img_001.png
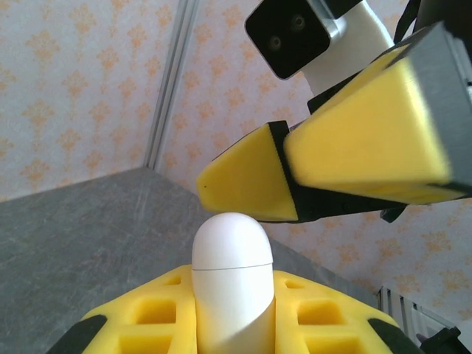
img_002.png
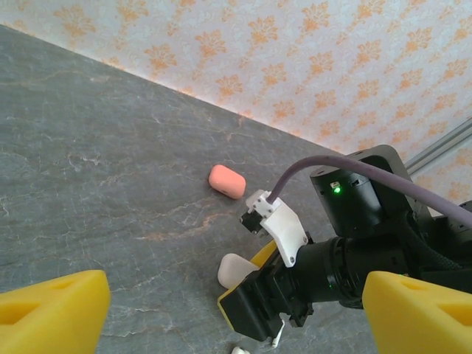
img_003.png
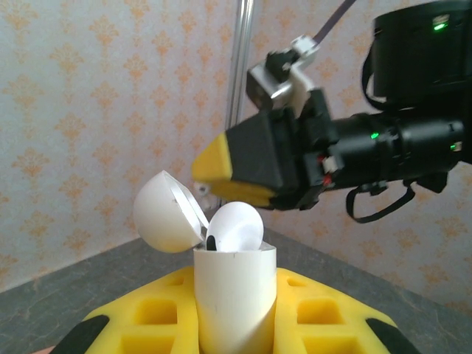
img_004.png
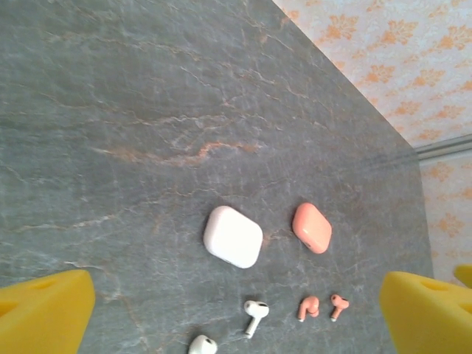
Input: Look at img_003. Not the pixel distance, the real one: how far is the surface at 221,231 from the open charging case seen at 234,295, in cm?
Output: 2.0 cm
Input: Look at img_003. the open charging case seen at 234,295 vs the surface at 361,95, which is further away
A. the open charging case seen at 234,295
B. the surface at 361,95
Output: B
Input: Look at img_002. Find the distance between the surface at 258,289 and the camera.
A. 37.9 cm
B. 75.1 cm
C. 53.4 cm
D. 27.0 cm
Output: D
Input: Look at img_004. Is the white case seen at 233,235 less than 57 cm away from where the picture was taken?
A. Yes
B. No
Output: A
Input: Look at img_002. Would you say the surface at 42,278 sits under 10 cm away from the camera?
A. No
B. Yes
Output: A
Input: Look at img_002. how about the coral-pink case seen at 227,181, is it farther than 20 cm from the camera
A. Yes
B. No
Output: A
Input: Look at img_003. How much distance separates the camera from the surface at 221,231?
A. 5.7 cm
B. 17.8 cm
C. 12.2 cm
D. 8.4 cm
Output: D
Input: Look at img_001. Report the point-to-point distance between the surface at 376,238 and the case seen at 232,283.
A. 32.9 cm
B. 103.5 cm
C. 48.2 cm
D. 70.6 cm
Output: D
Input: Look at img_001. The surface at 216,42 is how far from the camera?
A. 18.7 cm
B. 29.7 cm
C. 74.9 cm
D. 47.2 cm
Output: C
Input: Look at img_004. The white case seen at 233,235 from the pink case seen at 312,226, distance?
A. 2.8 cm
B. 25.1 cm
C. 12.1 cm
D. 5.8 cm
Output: C
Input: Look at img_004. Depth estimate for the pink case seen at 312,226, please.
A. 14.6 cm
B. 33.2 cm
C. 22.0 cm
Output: B
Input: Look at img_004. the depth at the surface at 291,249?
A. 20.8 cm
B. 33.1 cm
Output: B
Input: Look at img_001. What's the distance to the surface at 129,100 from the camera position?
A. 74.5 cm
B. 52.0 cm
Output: A
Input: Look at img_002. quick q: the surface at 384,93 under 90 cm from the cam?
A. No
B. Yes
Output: B
